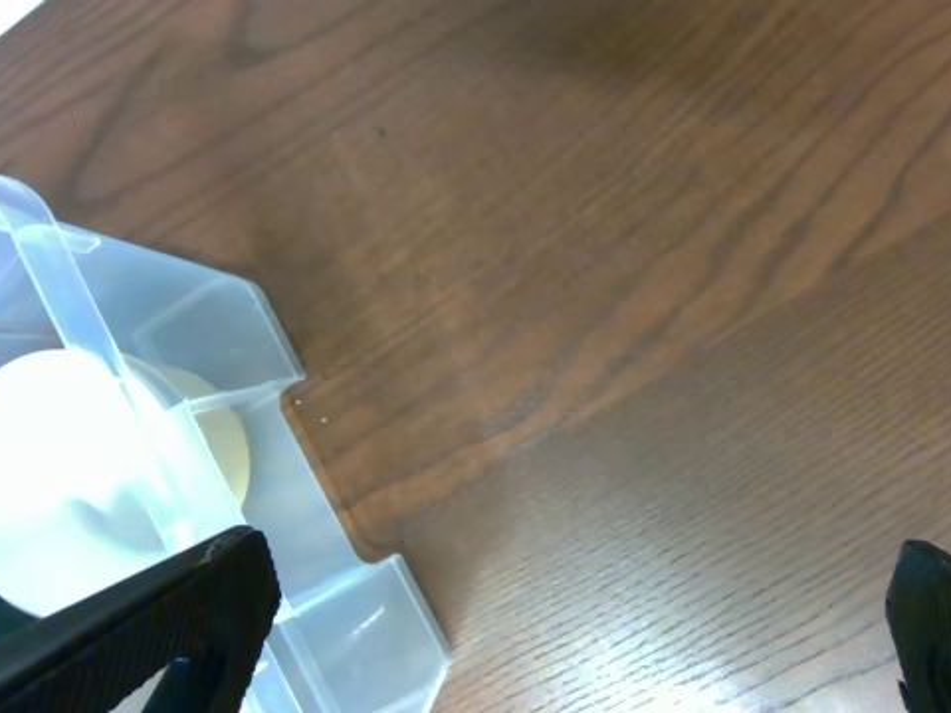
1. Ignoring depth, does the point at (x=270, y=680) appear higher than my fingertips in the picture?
No.
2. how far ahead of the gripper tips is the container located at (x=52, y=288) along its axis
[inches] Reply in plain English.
4.9in or so.
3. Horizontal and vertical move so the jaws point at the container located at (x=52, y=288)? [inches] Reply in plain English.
The offset is 6.7in left and 0.2in up.
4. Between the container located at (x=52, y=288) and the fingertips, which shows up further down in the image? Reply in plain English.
The fingertips are further down in the image.
